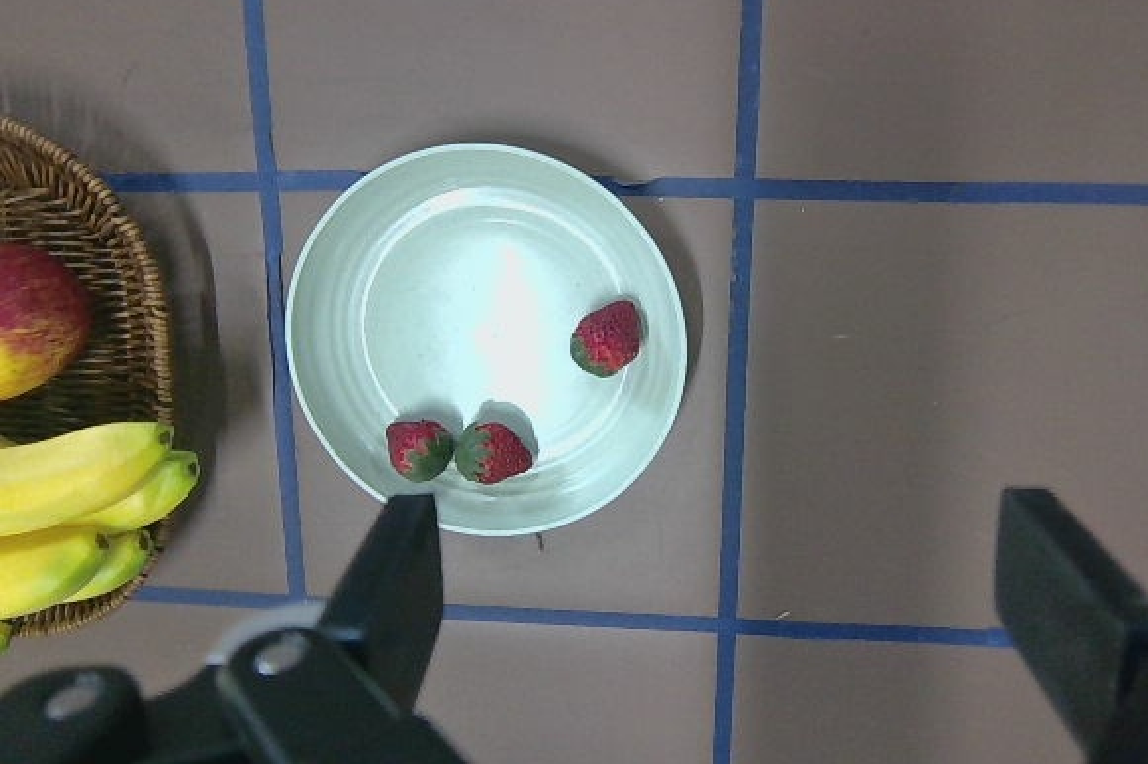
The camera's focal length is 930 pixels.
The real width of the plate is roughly 195 mm.
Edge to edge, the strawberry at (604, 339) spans 35 mm.
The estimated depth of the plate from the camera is 462 mm.
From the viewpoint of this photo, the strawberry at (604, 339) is 433 mm away.
